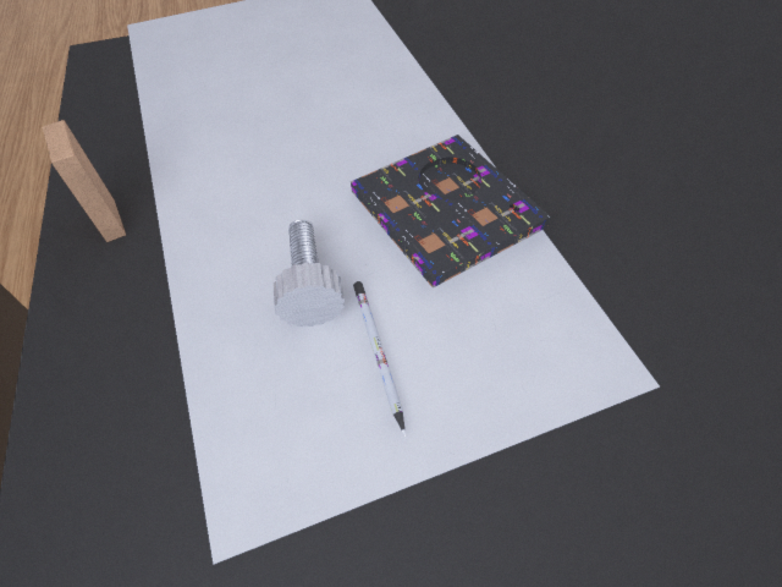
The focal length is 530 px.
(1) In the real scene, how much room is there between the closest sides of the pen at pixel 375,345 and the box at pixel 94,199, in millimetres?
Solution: 202
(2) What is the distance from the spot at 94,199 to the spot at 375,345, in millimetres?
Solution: 245
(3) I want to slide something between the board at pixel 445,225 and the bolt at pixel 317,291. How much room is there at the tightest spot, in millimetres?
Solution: 55
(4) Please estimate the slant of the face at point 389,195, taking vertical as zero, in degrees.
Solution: 90
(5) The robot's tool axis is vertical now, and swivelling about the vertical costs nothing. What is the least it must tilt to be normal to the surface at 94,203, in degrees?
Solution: 90
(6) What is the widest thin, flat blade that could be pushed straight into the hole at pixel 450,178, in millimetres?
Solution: 54
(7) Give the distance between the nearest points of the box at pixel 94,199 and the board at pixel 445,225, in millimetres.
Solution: 192
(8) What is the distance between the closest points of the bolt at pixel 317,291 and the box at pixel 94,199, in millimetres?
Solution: 145
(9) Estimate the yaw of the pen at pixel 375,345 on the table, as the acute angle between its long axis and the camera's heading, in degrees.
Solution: 13
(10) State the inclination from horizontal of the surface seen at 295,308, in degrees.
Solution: 90
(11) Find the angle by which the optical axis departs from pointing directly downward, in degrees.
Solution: 36
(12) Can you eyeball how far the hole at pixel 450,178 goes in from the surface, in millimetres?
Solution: 6
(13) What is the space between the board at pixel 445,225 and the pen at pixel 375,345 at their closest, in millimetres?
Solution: 43
